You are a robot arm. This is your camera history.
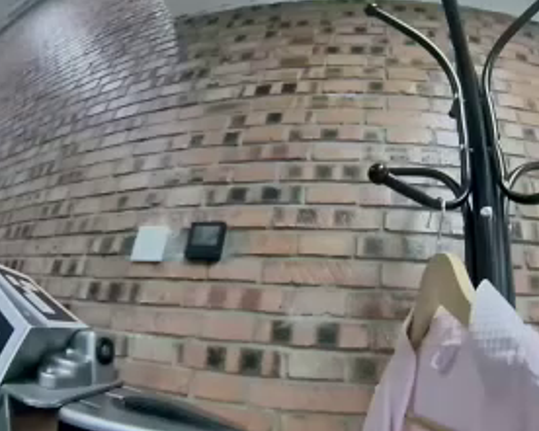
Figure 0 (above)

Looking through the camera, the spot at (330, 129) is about 77.9 cm away.
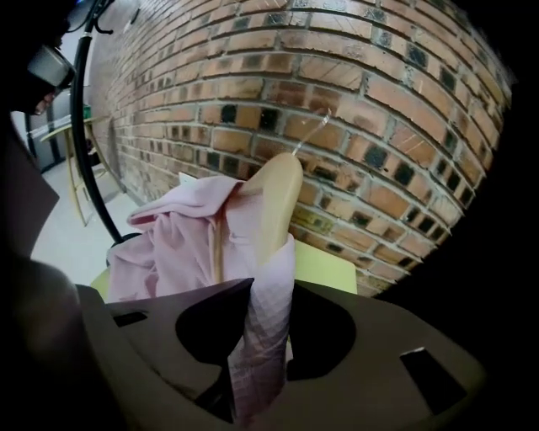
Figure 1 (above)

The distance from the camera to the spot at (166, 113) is 31.2 cm.
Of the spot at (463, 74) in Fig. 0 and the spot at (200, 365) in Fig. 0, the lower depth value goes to the spot at (463, 74) in Fig. 0.
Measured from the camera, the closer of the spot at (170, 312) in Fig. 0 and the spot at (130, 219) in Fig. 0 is the spot at (170, 312) in Fig. 0.
